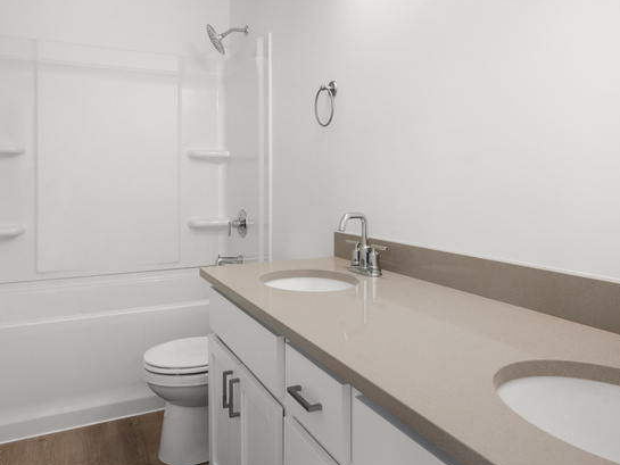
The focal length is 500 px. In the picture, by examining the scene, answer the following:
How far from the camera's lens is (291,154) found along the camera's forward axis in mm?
2451

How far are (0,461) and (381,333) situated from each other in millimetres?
1995

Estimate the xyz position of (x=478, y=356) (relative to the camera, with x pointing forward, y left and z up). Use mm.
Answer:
(885, -293, -209)

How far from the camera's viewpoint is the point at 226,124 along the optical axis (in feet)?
11.1

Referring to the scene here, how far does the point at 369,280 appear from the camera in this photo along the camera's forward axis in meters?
1.62

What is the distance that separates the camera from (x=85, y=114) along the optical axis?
3.03 m

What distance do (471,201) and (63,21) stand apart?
2.74 metres

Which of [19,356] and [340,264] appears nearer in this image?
[340,264]

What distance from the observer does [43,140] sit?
9.69ft

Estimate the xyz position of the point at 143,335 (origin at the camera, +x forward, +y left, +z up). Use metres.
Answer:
(2.63, 0.83, -0.50)

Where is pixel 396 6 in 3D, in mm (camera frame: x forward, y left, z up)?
(1599, -294, 768)

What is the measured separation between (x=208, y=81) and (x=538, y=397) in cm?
300

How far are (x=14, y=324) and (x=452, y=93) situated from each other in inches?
84.5

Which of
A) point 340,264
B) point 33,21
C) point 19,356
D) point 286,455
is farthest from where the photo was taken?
point 33,21

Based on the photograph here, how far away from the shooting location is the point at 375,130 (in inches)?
69.3

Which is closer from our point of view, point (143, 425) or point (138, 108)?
point (143, 425)

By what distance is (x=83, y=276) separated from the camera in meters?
3.12

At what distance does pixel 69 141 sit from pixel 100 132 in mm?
179

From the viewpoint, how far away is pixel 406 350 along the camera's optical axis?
3.04 ft

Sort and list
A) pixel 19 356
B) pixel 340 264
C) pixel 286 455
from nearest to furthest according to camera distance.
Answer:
pixel 286 455 < pixel 340 264 < pixel 19 356

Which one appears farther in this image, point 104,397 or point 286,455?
point 104,397

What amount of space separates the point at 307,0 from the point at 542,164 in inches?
58.8

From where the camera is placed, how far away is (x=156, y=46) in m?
3.16
